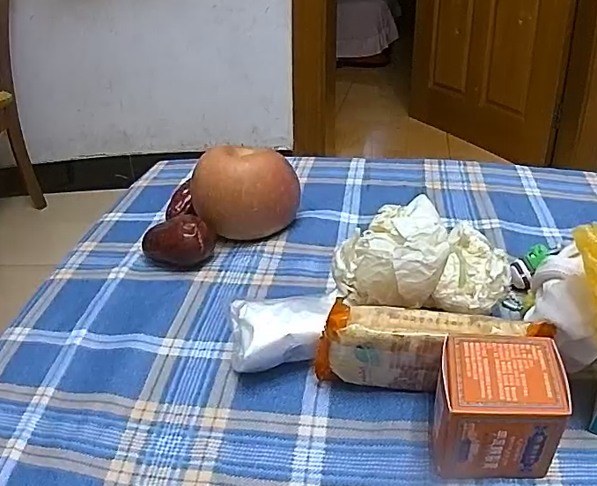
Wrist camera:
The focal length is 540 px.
Given the point at column 211, row 355 and the point at column 67, row 452, return the one farther from the camera.
point at column 211, row 355
Guess how far the point at column 118, row 422 is from the lens. Report lengths in inches.
9.8
Compute the depth of the point at column 77, row 439 in camera coordinates. Report lengths in inches.
9.4
Estimate the distance from the camera to the point at column 488, row 259. Report lengths in inches.
10.7
For the point at column 142, row 267 and the point at column 29, row 474, which is farther from the camera?
point at column 142, row 267
